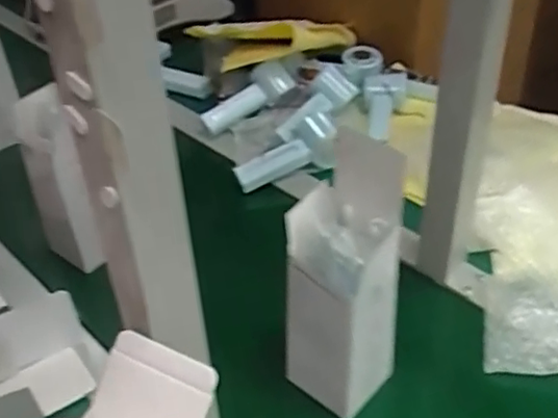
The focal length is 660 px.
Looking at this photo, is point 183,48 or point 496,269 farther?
point 183,48

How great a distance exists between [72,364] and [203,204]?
1.162 feet

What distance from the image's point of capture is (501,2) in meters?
0.540

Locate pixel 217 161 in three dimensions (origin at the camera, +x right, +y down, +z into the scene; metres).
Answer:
(-0.088, -0.067, 0.932)

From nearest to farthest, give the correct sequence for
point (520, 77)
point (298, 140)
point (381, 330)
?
point (381, 330) → point (298, 140) → point (520, 77)

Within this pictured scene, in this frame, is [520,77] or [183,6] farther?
[520,77]

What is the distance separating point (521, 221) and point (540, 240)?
0.030m

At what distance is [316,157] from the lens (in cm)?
87.4

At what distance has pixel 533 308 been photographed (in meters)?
0.662

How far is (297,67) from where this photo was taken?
1.018 metres

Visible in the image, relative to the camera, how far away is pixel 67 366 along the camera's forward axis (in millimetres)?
658

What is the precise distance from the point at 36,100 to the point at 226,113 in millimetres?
341

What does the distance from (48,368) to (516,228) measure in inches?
20.44

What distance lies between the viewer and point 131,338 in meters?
0.409

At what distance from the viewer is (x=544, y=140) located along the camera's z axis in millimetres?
885

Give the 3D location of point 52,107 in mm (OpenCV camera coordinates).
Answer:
(-230, -103, 662)

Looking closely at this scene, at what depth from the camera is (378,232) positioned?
0.520m

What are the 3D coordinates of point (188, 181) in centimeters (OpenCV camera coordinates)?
(-13.1, -4.0, 96.0)

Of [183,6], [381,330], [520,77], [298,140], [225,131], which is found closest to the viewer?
[381,330]

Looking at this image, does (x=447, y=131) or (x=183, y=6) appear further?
(x=183, y=6)

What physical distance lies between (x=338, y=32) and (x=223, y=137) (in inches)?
10.68

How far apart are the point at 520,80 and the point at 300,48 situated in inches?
25.28

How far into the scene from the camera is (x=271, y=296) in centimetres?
97.3
